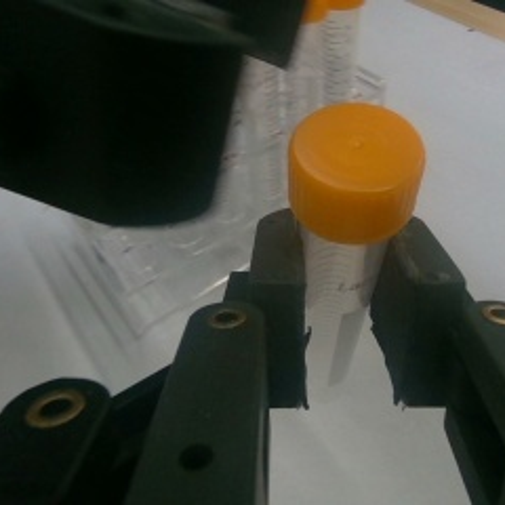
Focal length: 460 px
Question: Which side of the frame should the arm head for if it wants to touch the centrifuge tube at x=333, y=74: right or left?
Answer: Right.

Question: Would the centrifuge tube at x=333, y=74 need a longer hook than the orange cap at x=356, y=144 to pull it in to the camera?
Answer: Yes.

